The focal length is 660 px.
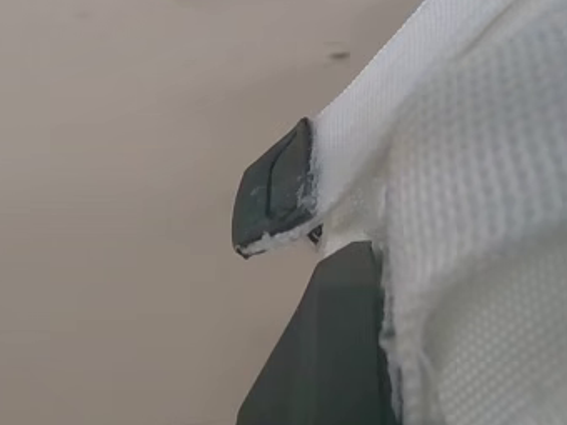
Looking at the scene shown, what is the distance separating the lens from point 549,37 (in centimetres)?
6.2

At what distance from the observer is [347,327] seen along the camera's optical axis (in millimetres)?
68

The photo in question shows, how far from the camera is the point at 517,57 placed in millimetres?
63

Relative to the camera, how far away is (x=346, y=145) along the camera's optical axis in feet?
0.309

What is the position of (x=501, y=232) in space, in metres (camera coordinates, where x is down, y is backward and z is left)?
(0.002, -0.060, -0.020)

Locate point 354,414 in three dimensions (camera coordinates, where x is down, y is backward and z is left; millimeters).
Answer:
(19, -61, -7)

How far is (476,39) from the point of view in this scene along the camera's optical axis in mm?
79

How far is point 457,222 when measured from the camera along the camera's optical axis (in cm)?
6.3

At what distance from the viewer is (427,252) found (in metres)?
0.067

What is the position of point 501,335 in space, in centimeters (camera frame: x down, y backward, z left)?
(1.2, -6.2, -2.1)

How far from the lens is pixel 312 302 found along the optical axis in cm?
7.2

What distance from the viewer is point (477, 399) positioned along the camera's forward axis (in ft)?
0.204
